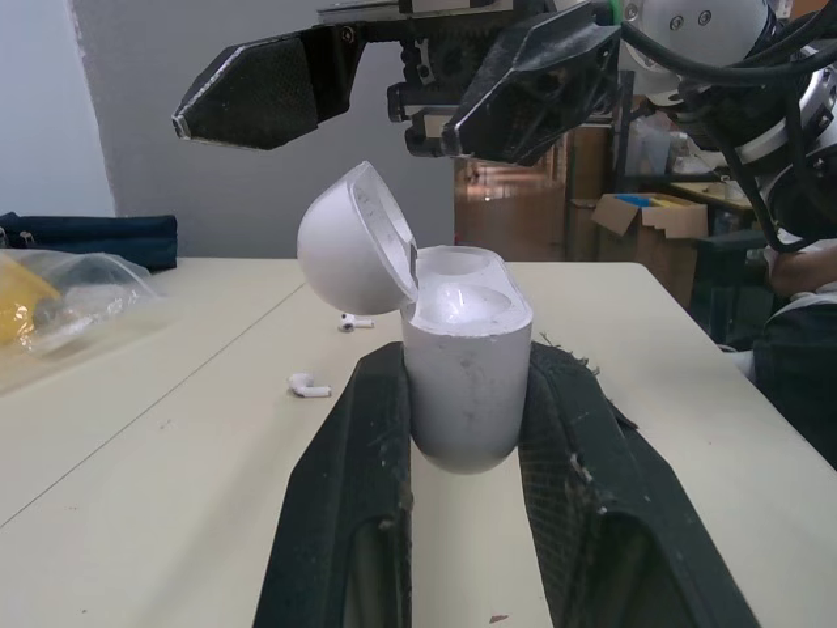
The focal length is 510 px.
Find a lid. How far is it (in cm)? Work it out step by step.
Location: (356, 242)
Endpoints: (325, 192), (389, 311)
Size in the image = sqrt((389 - 325)**2 + (311 - 192)**2) = 135 px
Physical size ~ 2.0 cm
Depth = focal length * physical size / size in the image = 510 * 2.0 / 135 = 7.6 cm
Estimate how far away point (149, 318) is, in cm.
50.2
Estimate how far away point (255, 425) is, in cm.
31.9
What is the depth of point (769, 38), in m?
0.227
